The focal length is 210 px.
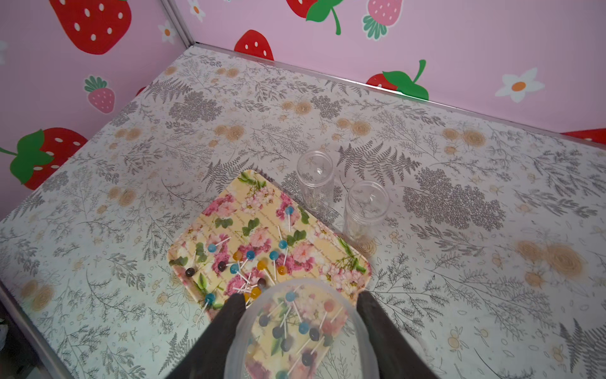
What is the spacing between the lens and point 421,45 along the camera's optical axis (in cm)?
43.2

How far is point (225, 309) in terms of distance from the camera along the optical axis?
82mm

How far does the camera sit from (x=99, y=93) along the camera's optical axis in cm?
60.7

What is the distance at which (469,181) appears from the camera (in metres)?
0.383

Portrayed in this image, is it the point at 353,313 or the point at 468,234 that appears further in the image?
the point at 468,234

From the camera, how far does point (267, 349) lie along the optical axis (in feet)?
0.413

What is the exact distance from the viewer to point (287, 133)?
1.611 feet

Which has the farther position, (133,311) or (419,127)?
(419,127)

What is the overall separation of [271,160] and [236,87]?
267 mm

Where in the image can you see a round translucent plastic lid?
[295,331]

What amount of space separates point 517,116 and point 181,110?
78.7 centimetres

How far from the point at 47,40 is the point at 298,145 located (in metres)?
0.629

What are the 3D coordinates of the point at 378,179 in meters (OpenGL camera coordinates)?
(0.152, 0.012, -0.407)

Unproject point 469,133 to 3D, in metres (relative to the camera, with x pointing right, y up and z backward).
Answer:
(0.346, 0.099, -0.430)

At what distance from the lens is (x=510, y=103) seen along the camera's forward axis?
0.428 metres

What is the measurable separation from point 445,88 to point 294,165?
37.0 cm

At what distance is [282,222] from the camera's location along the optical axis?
15.29 inches

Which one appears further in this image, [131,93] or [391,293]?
[131,93]
